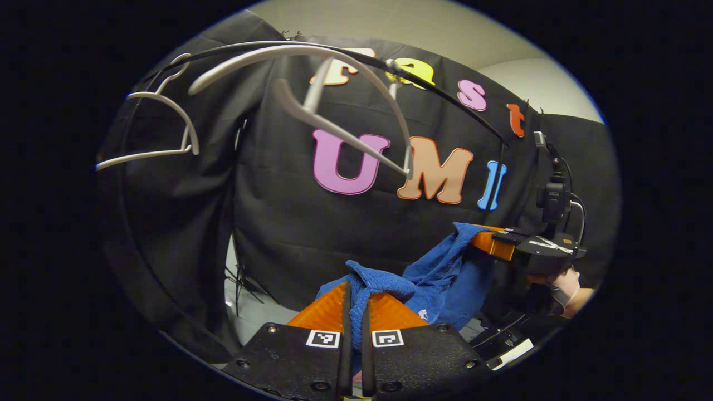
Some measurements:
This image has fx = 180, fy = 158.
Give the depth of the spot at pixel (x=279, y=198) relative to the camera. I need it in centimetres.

77.9 cm

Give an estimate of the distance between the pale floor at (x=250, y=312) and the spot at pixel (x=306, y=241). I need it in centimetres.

95.8 cm

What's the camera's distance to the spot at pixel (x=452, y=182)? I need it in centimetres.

74.2 cm

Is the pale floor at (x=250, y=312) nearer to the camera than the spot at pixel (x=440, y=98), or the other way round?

the spot at pixel (x=440, y=98)

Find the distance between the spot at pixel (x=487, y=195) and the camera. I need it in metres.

0.741 m

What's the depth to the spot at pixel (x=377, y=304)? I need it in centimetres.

10.4 cm

